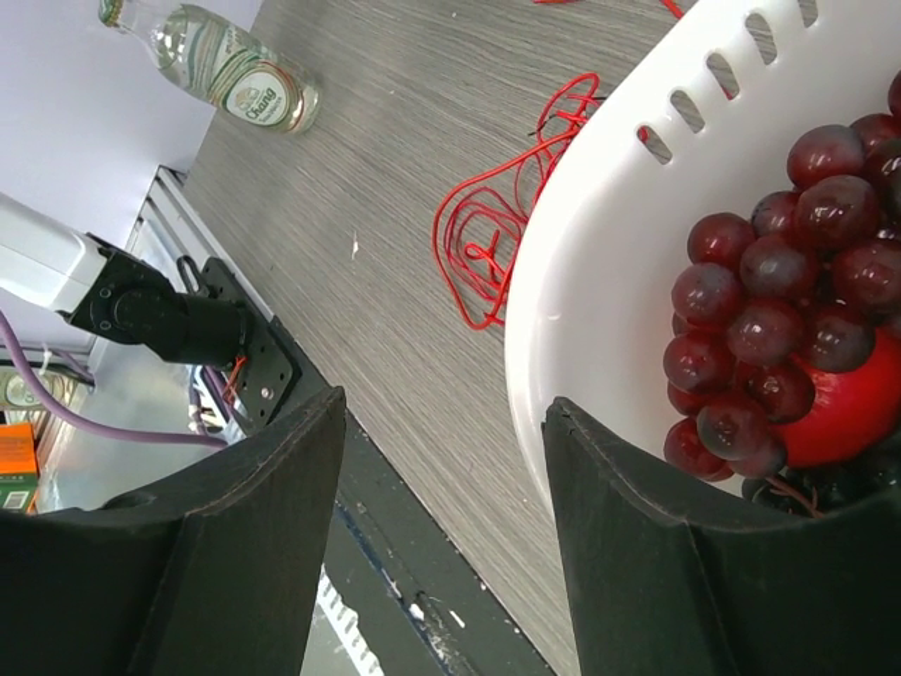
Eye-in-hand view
Should a hand pushing the small bottle at (x=204, y=55) toward the gripper rest on its left side, camera's view?
yes

Is less or more of the small bottle at (x=204, y=55) found on the photo's left half than on its right half?
more

